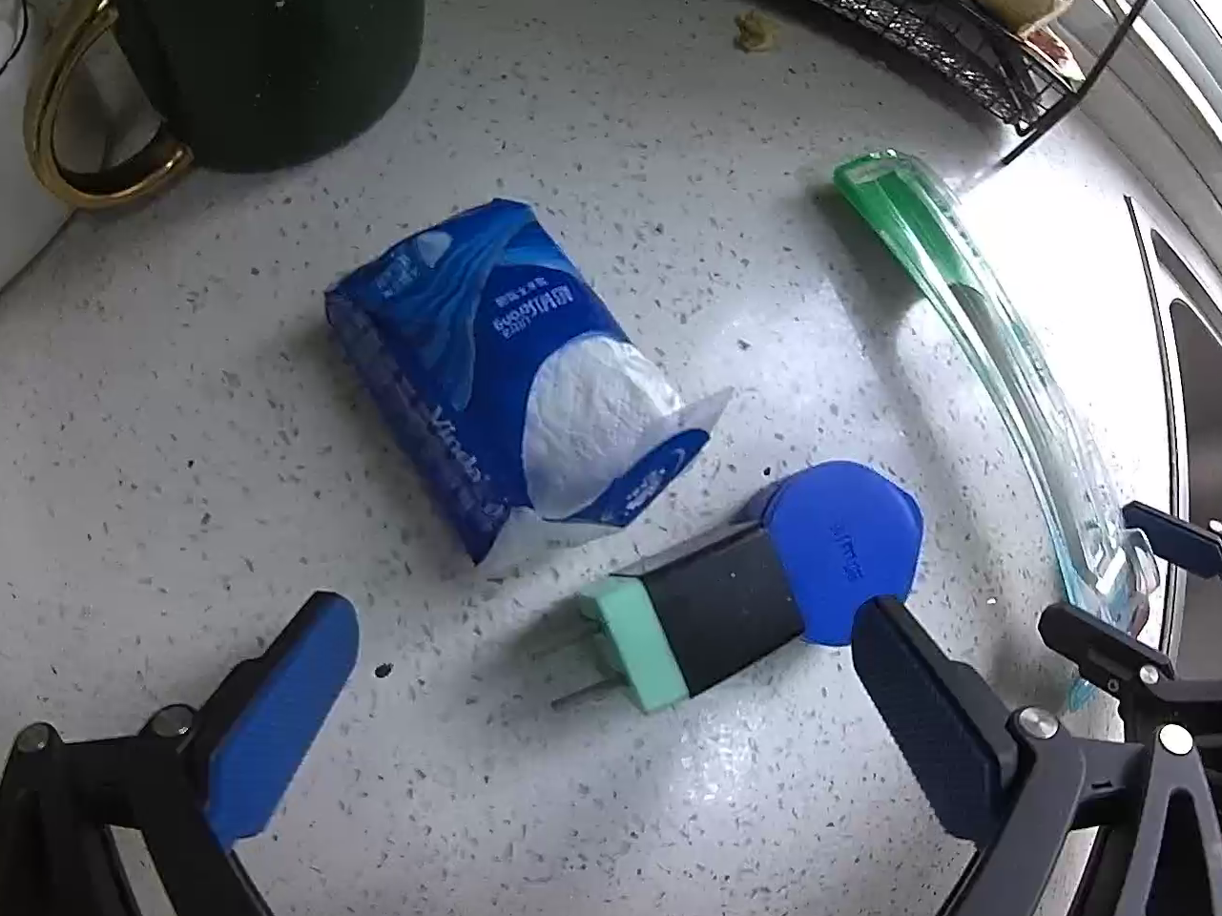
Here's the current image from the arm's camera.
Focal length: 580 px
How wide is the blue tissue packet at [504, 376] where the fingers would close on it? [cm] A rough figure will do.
About 5 centimetres.
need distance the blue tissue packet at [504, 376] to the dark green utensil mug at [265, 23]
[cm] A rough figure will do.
About 10 centimetres.
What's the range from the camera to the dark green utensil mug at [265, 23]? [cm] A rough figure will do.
About 9 centimetres.
